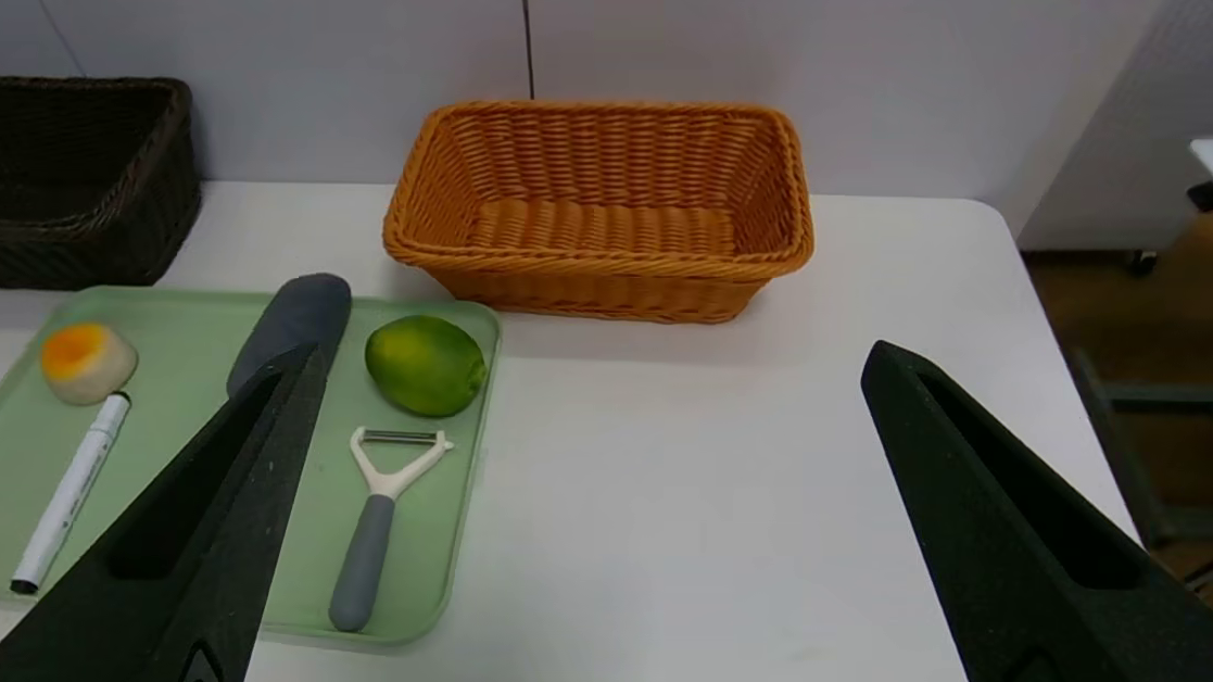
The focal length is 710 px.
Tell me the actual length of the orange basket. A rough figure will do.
about 29 cm

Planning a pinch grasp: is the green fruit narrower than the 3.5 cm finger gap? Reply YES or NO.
NO

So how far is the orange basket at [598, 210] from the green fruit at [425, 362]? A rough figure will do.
about 25 cm

